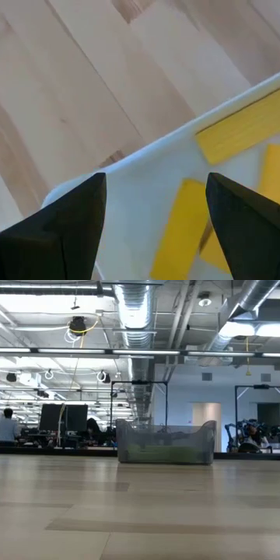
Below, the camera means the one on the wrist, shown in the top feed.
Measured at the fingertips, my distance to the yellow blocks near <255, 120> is 10.2 centimetres.
